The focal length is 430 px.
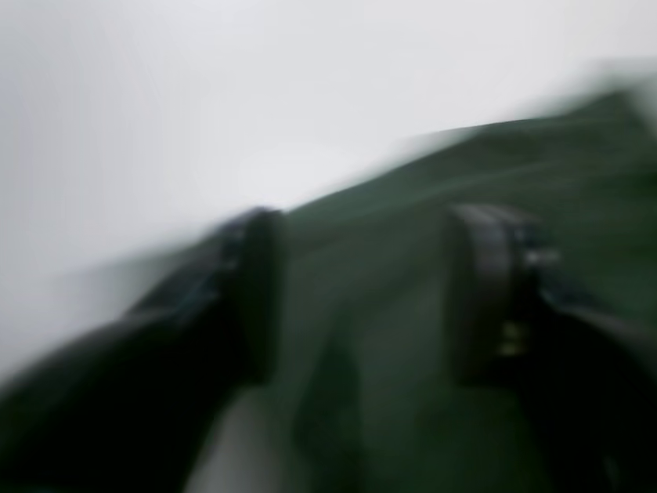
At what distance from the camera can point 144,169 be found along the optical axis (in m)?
0.201

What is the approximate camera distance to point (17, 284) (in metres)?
0.180

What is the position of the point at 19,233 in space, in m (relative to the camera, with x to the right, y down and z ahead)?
(-0.124, -0.005, 0.185)

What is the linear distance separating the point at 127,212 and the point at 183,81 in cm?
7.0

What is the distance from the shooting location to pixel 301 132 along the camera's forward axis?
0.711 feet

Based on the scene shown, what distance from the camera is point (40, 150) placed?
196mm

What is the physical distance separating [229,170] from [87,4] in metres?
0.107

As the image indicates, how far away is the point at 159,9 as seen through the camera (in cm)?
22.3

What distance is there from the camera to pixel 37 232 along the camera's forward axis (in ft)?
0.611

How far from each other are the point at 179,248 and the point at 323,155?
80 millimetres

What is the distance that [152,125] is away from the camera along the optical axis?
0.680 feet

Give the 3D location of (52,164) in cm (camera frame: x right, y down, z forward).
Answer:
(-11.7, -3.5, 19.5)

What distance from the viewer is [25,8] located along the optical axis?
21.2cm

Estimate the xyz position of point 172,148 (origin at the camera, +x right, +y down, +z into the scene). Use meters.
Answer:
(-0.071, -0.045, 0.205)

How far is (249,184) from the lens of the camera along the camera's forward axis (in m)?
0.205

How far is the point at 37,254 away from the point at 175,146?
0.234 ft

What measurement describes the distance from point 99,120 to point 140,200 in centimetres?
4.2

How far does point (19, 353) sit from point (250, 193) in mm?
109
